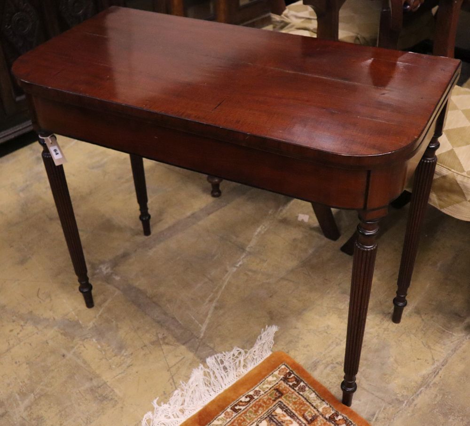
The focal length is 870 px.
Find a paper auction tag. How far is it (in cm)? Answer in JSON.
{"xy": [54, 150], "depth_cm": 195.8}
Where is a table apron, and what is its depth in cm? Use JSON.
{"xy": [225, 158], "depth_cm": 171.8}
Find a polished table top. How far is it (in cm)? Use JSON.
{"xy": [247, 119], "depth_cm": 167.5}
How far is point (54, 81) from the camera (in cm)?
185.6
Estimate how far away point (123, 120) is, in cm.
180.2
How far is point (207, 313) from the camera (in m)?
2.23
